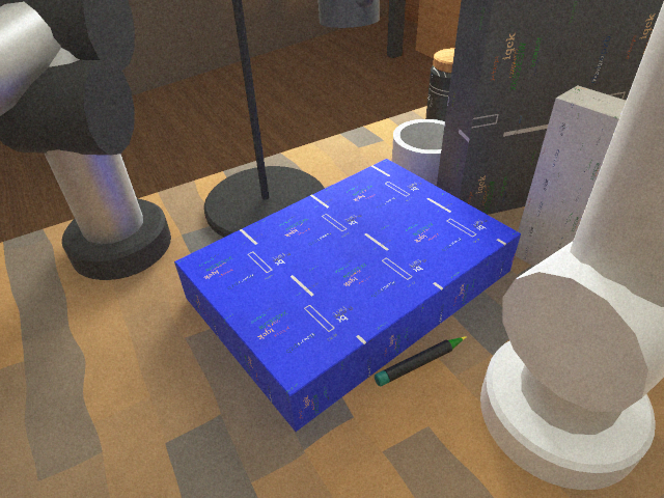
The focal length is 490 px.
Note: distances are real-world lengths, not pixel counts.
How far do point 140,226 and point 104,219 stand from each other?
0.046 meters

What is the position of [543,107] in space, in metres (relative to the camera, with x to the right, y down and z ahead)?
(0.223, -0.149, 0.520)

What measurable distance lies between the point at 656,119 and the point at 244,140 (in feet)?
7.734

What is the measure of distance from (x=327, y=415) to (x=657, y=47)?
33.0cm

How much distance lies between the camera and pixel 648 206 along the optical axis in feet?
0.764

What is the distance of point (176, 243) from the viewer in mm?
579

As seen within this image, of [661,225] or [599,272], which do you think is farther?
[599,272]

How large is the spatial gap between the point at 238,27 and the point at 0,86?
21.2 centimetres

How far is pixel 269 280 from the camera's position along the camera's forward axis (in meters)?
0.452

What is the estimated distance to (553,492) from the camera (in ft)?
1.170

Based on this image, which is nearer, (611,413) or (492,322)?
(611,413)

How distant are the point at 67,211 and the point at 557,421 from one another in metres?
2.130

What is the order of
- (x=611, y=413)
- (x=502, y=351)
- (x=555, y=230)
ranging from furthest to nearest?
(x=555, y=230), (x=502, y=351), (x=611, y=413)

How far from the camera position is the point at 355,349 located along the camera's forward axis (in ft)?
1.285

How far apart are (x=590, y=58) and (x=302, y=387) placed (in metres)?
0.430

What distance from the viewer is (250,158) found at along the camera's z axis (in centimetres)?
232.1

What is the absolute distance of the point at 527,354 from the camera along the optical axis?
1.061ft

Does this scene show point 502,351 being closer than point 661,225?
No

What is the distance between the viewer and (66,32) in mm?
415

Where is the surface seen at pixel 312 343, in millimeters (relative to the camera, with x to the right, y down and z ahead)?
(-15, 76, 397)

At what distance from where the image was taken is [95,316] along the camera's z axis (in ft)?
1.628

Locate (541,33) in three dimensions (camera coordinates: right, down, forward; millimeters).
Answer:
(197, -203, 464)

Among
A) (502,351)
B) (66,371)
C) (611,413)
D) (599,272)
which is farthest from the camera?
(66,371)
